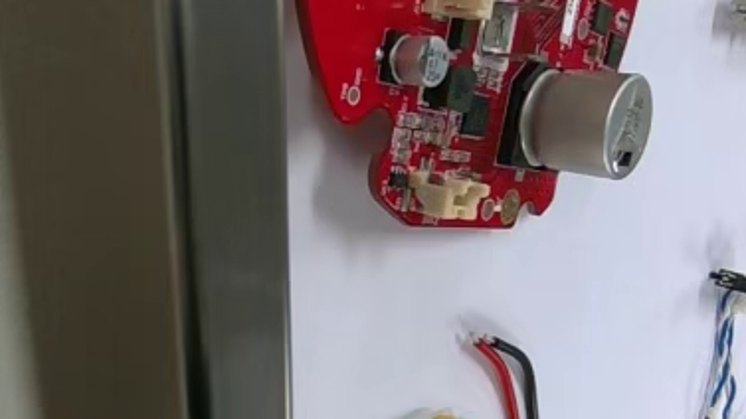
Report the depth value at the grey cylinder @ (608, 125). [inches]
Around 4.4 in.

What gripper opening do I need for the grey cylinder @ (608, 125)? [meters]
Around 0.019 m.

